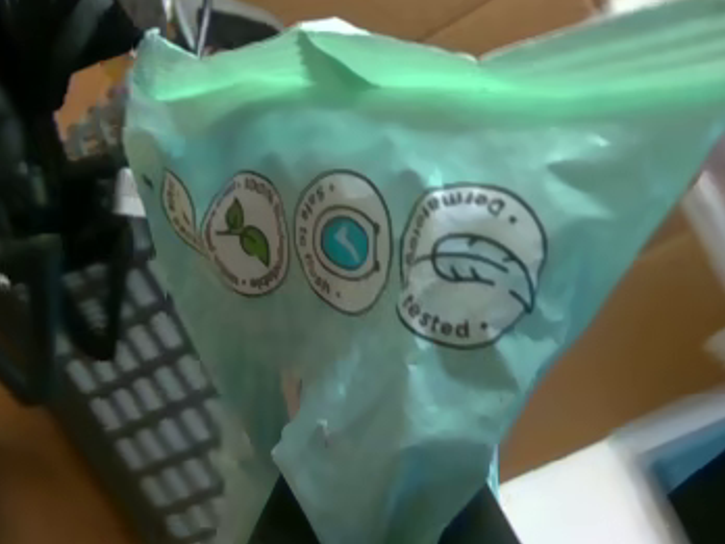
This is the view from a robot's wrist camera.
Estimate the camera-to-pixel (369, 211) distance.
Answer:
about 0.069 m
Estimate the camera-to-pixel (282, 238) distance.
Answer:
about 0.075 m
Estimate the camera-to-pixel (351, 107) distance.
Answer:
about 0.072 m
